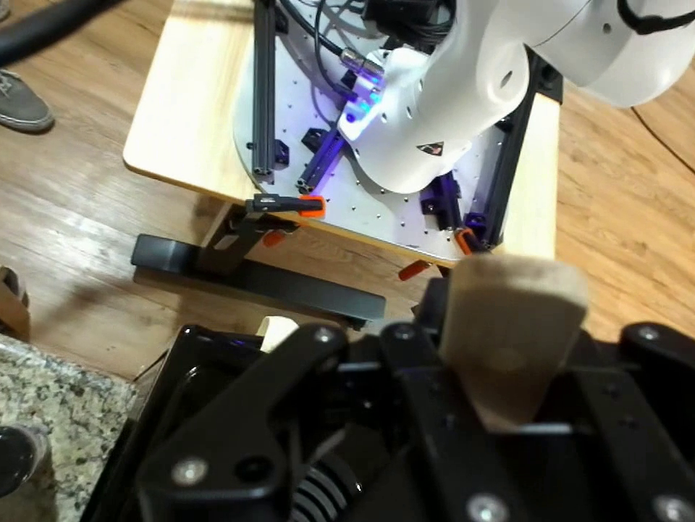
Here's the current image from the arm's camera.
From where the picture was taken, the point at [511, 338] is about eleven centimetres away.
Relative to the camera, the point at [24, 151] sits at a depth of one hundred forty-three centimetres.
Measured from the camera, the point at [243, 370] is eleven centimetres away.
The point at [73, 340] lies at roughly one hundred thirty-six centimetres from the camera.
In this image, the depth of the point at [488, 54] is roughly fifty-four centimetres.
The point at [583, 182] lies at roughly two hundred twenty-nine centimetres from the camera.
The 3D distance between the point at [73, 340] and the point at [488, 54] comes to one hundred twenty-four centimetres.
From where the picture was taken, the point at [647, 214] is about two hundred forty centimetres away.
